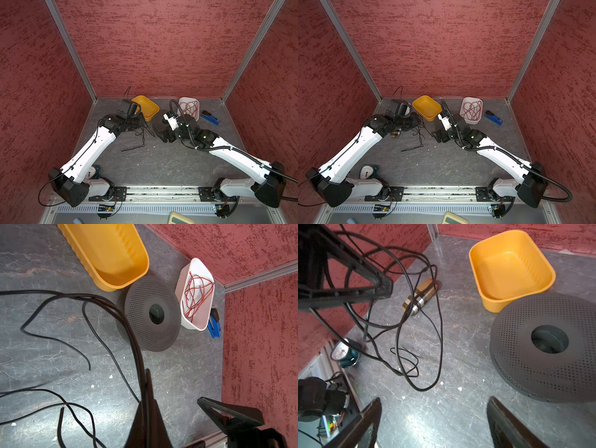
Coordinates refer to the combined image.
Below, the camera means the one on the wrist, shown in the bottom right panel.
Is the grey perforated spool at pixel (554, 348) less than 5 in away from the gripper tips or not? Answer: no
